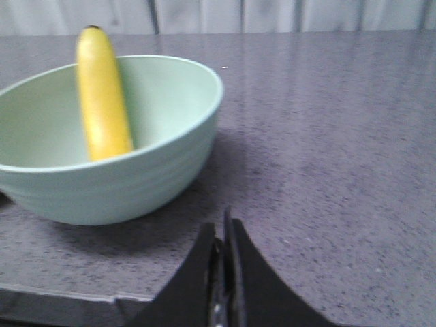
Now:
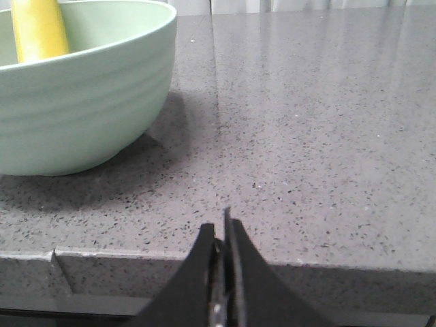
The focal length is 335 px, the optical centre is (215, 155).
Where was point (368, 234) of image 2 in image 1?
[377, 296]
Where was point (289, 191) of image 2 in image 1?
[312, 248]
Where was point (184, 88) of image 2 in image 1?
[218, 125]
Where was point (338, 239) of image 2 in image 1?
[352, 300]
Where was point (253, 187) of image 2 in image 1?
[280, 241]
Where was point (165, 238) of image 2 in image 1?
hidden
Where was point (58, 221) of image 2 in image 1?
[116, 265]
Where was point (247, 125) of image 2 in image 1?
[275, 172]
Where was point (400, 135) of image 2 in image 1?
[416, 193]
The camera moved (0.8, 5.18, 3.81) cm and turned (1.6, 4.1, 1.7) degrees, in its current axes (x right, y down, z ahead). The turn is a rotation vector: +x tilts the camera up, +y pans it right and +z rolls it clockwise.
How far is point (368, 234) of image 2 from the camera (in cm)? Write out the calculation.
Same point in image 1: (377, 296)
Lens distortion: small
With the camera's turn undone = (377, 296) rotated by (-1.6, -4.1, -1.7) degrees = (354, 298)
Shift in y = 298 - 234 = 64 px
Pixels from centre = 298 - 155 = 143 px
Depth = (focal length * move down - pixels from centre * move ahead) / shift = (335 * 5.18 - 143 * 3.81) / 64 = (1735.3 - 544.83) / 64 = 1190.47 / 64 = 18.6 cm
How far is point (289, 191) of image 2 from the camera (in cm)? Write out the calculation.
Same point in image 1: (312, 248)
Lens distortion: small
With the camera's turn undone = (312, 248) rotated by (-1.6, -4.1, -1.7) degrees = (290, 254)
Shift in y = 254 - 191 = 63 px
Pixels from centre = 254 - 155 = 99 px
Depth = (focal length * move down - pixels from centre * move ahead) / shift = (335 * 5.18 - 99 * 3.81) / 63 = (1735.3 - 377.19) / 63 = 1358.11 / 63 = 21.6 cm
